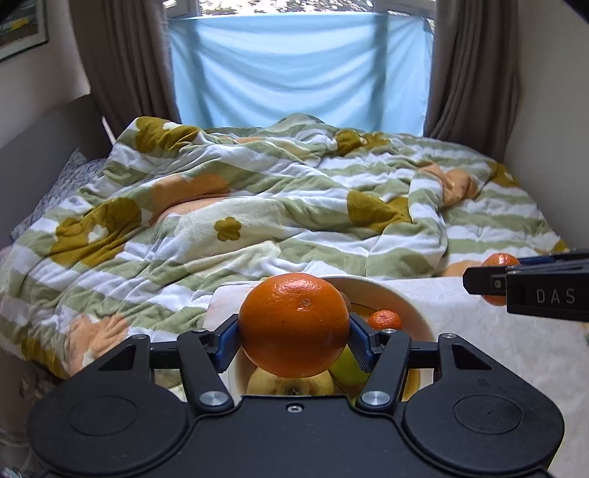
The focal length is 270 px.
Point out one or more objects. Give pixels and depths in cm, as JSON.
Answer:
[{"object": "small mandarin", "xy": [384, 318], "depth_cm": 24.7}, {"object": "yellow apple", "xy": [291, 384], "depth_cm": 18.2}, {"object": "white fruit bowl", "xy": [390, 294], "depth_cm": 27.0}]

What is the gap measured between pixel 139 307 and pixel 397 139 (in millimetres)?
1103

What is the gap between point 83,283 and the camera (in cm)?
55.4

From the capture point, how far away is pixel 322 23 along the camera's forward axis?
924 millimetres

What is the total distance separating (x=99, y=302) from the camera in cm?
53.7

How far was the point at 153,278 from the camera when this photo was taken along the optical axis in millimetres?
571

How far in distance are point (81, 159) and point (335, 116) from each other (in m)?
1.26

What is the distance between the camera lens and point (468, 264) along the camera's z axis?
0.53 meters

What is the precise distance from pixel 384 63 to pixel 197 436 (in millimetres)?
1479

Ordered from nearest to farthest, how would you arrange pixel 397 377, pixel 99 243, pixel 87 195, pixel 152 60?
pixel 397 377 → pixel 99 243 → pixel 87 195 → pixel 152 60

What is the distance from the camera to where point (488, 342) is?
249 mm

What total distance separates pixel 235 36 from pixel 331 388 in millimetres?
1431

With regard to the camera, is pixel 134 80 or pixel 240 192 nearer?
pixel 240 192

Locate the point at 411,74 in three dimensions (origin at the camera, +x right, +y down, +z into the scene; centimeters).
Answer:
(58.6, -92.6, 106.8)

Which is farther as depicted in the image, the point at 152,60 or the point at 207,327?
the point at 152,60

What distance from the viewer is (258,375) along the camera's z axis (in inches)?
7.53

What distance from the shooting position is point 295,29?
95.4 cm

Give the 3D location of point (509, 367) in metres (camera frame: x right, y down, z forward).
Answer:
(0.244, 0.126, 0.222)
